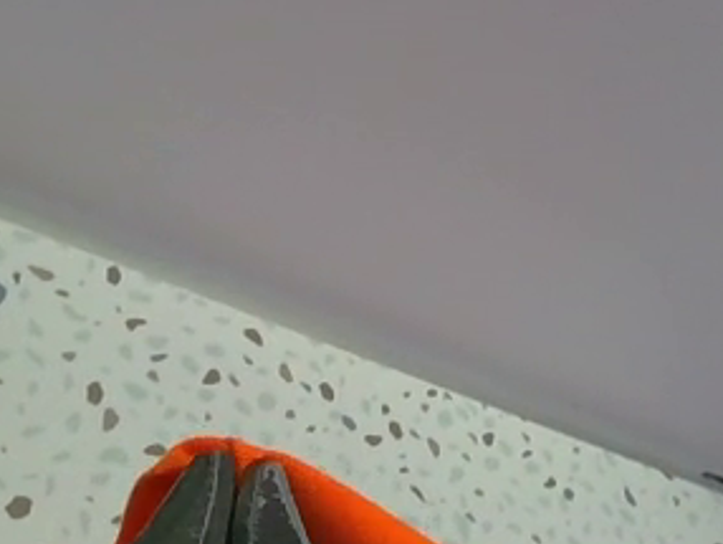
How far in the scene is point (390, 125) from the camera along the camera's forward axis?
0.747 metres

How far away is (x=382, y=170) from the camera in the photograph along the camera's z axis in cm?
77.7

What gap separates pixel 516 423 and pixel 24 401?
0.488 m

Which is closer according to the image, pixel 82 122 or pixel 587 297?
pixel 82 122

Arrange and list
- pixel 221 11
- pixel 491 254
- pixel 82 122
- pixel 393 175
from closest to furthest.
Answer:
pixel 221 11
pixel 82 122
pixel 393 175
pixel 491 254

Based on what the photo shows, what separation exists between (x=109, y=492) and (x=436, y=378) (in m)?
0.372

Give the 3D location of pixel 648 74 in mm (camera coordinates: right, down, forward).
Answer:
(206, -142, 732)

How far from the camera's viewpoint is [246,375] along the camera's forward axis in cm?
79.2

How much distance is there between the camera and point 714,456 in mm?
1094

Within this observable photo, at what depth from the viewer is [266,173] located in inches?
30.36

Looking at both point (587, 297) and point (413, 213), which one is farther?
point (587, 297)

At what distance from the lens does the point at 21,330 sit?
693mm

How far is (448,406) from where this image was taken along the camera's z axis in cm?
91.6

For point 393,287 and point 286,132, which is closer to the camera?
point 286,132

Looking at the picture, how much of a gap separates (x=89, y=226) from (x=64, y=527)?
0.873 ft

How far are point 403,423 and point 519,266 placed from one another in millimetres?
169

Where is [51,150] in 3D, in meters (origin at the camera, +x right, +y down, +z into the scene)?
(-0.237, -0.093, 0.743)

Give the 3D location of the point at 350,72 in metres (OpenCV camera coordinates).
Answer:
(-0.009, -0.142, 0.712)

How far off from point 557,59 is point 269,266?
11.46 inches

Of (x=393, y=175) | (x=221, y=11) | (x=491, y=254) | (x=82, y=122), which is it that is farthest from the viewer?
(x=491, y=254)

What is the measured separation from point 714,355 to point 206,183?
0.521 m

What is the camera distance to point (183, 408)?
733 millimetres

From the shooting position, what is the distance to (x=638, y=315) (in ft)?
3.015
